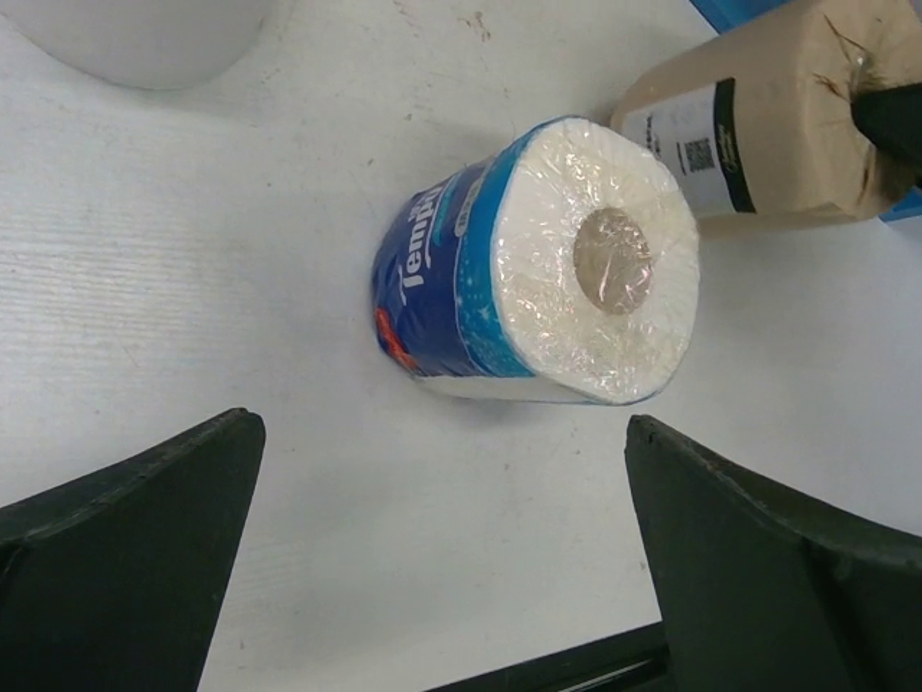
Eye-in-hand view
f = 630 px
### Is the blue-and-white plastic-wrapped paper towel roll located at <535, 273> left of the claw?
no

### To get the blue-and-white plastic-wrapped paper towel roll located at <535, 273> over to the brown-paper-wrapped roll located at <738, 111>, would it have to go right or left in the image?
right

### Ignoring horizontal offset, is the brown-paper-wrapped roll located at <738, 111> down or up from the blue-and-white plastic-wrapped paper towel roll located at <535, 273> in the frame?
up

